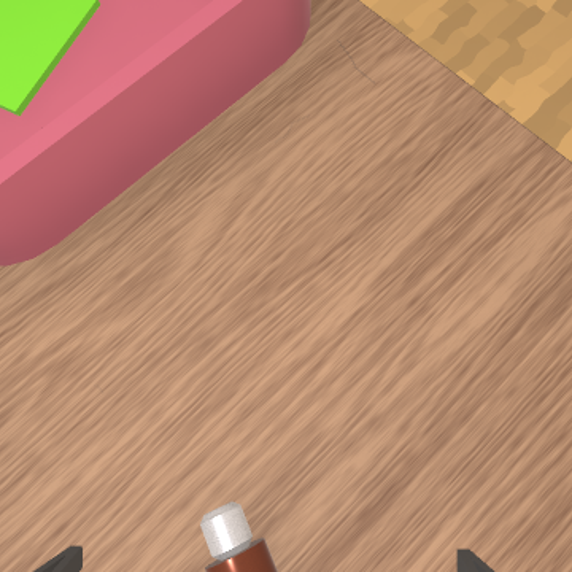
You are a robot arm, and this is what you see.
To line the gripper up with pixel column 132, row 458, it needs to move 0.050 m left.
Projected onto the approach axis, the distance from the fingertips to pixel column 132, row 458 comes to 0.046 m.
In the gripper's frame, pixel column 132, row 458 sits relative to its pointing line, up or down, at 0.009 m up.
